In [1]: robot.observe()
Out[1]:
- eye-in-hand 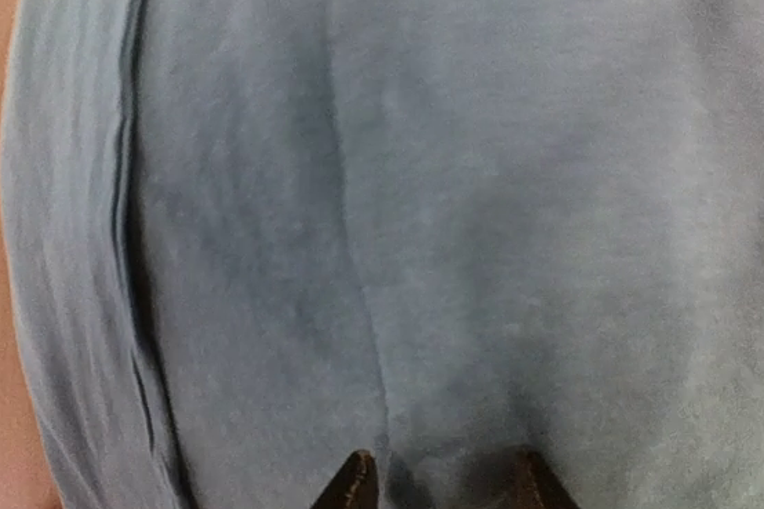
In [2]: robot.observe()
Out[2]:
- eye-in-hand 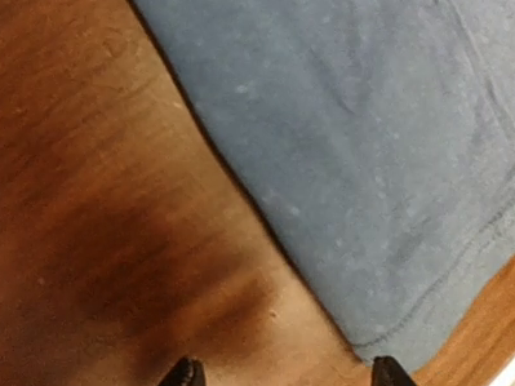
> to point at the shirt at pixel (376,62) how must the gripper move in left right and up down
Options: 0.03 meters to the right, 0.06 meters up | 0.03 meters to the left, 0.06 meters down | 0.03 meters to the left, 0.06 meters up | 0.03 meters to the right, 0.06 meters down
0.03 meters to the right, 0.06 meters up
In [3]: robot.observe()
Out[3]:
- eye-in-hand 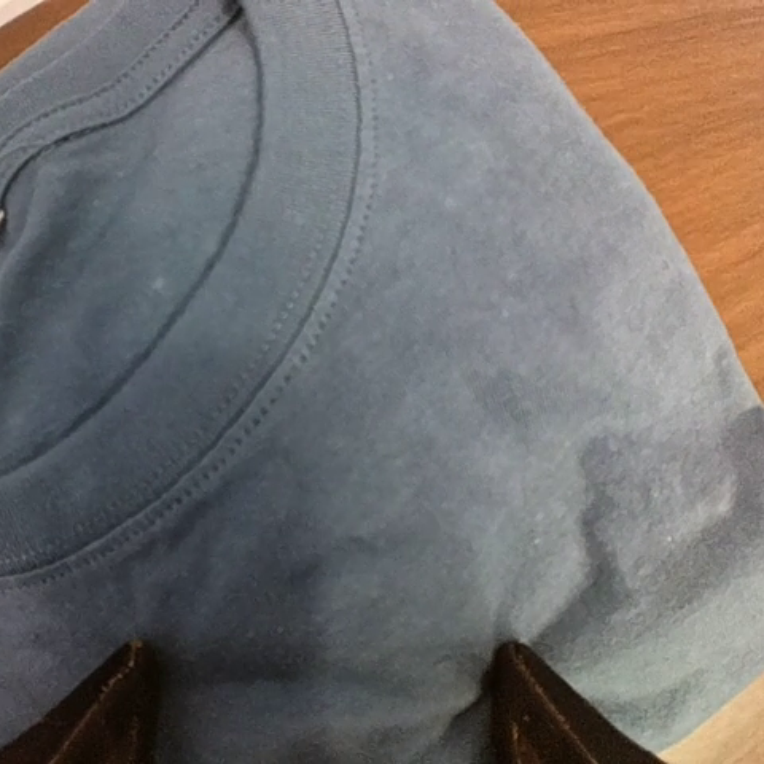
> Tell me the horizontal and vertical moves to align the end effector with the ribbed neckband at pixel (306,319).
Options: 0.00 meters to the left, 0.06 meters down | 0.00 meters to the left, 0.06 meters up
0.00 meters to the left, 0.06 meters up
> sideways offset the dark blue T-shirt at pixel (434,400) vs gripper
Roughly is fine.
0.02 meters to the right
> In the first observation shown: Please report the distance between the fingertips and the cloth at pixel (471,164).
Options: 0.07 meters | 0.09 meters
0.07 meters
